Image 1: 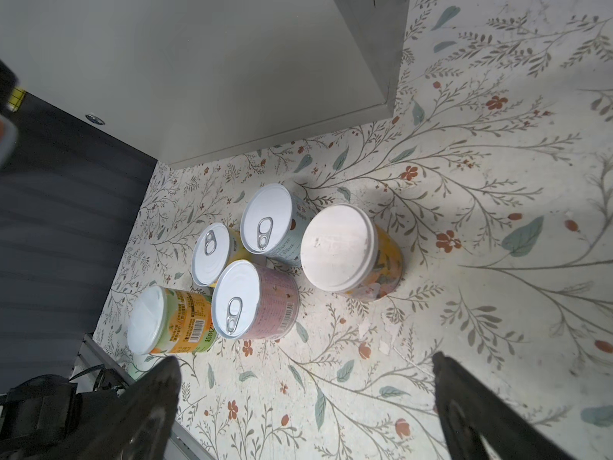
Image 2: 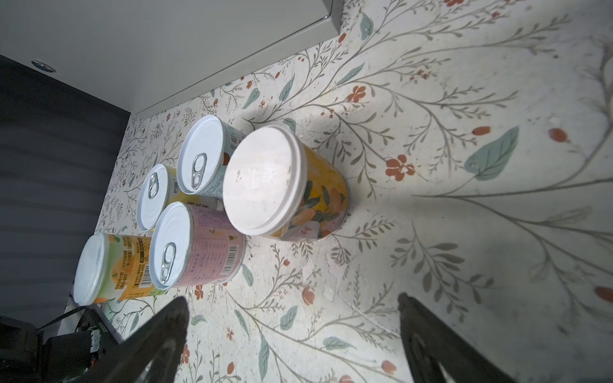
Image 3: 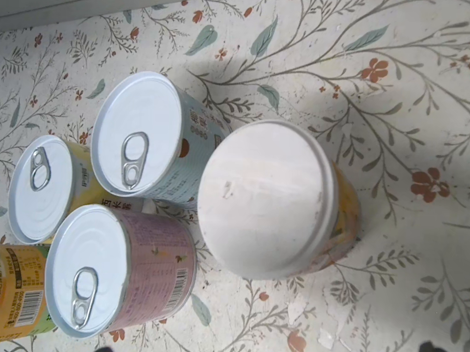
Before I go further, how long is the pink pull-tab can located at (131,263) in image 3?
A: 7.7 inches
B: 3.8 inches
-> B: 3.8 inches
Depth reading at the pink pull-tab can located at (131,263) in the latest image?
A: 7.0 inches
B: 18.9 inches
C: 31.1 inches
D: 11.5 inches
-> A: 7.0 inches
